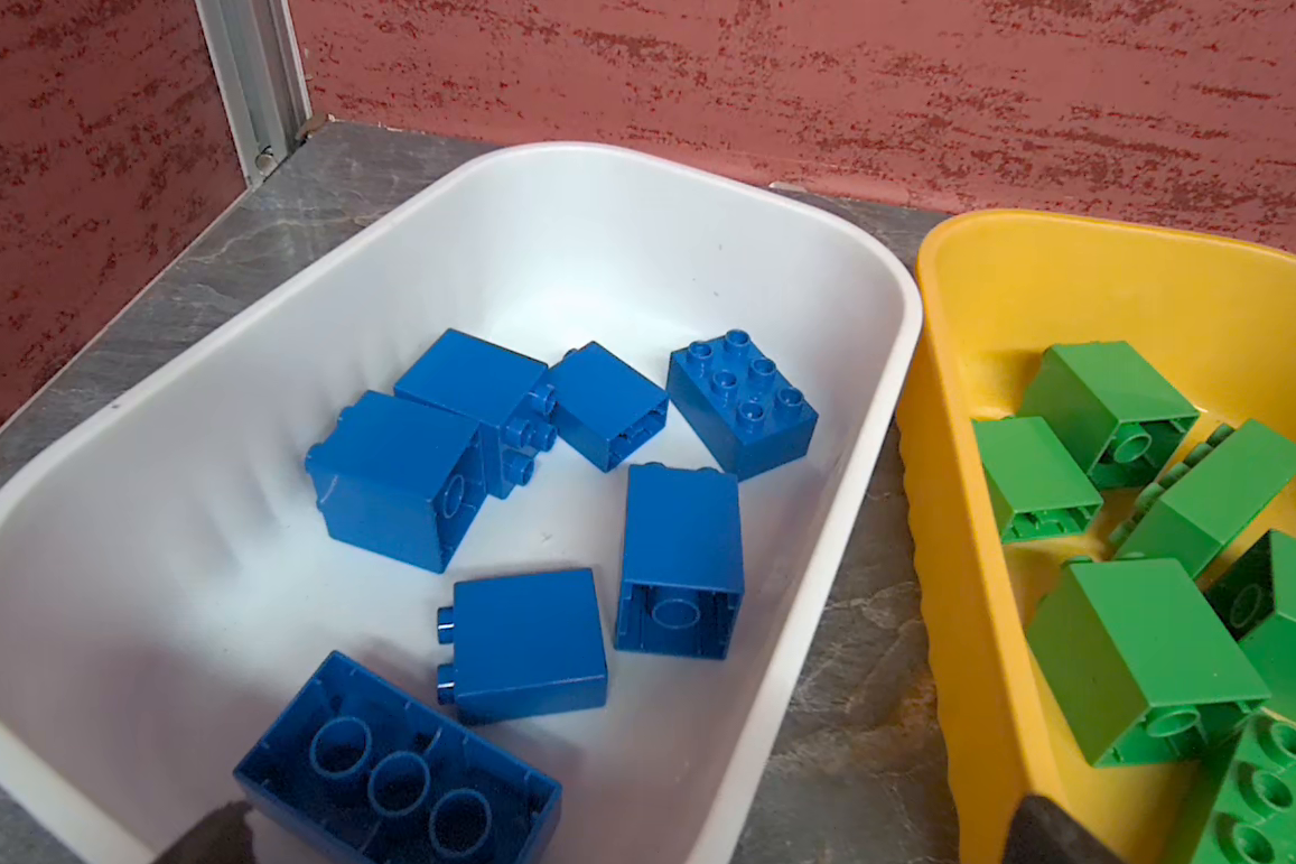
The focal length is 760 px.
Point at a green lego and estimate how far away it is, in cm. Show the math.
Location: (1156, 685)
Edge pixels: (1063, 709), (1206, 606)
Size in pixels = sqrt((1206 - 1063)**2 + (709 - 606)**2) = 176 px
Physical size ~ 4.4 cm
Depth = focal length * physical size / size in pixels = 760 * 4.4 / 176 = 19.0 cm
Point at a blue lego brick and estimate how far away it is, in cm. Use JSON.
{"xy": [431, 816], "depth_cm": 16.0}
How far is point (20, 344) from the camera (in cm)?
32.8
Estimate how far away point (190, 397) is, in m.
0.192
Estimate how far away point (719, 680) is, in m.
0.206
